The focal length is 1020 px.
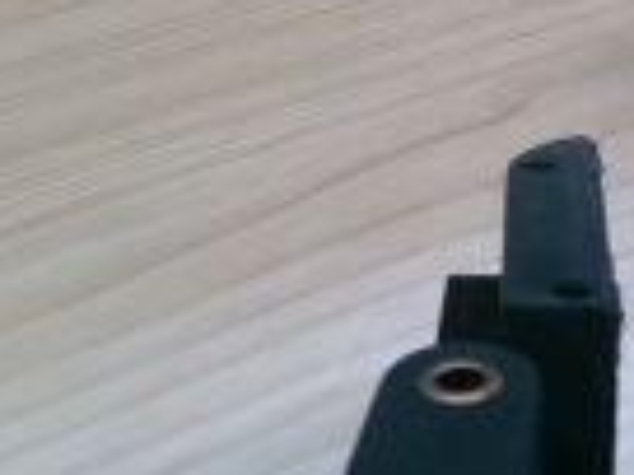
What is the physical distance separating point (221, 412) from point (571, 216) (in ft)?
0.286

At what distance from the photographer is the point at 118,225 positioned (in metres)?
0.187

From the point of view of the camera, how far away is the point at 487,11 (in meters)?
0.223

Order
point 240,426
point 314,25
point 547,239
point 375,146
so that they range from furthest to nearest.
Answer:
point 314,25 > point 375,146 > point 240,426 > point 547,239

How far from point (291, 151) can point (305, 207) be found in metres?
0.015

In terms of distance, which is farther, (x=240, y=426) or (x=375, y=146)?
(x=375, y=146)

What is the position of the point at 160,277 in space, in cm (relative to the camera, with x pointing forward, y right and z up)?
(17.9, -2.5, -0.6)

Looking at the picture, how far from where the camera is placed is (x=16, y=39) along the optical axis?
0.223 m

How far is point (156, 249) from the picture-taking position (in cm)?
18.3

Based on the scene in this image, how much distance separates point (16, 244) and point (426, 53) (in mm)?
88

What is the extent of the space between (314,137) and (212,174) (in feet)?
0.067

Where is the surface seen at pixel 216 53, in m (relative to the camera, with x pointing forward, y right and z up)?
(0.217, -0.020, 0.039)

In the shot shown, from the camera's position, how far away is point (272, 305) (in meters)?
0.173

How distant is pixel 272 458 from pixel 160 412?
19mm

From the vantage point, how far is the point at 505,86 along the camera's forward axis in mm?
206

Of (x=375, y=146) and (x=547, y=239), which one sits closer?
(x=547, y=239)

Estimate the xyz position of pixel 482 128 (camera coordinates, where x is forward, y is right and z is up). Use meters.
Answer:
(0.198, 0.033, 0.022)

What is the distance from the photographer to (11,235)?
7.37 inches

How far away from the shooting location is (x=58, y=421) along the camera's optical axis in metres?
0.162

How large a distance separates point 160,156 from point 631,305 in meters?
0.091

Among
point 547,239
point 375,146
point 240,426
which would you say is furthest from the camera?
point 375,146

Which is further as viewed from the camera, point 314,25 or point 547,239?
point 314,25

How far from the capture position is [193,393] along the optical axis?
16.3 centimetres
